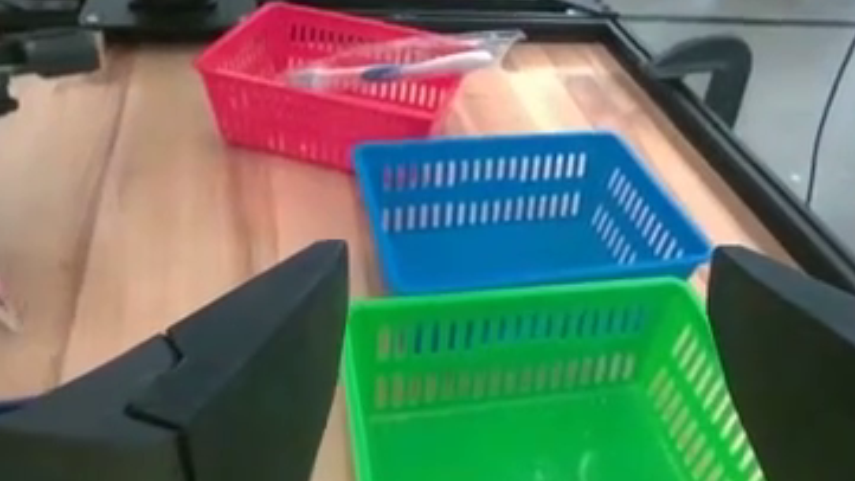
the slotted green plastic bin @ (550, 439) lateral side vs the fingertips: right
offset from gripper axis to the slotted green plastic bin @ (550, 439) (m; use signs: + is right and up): [0.022, -0.172]
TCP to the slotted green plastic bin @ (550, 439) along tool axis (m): 0.158
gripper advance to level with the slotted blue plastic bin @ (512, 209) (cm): 30.3
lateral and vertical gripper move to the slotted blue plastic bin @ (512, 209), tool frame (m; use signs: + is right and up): [0.012, -0.136]
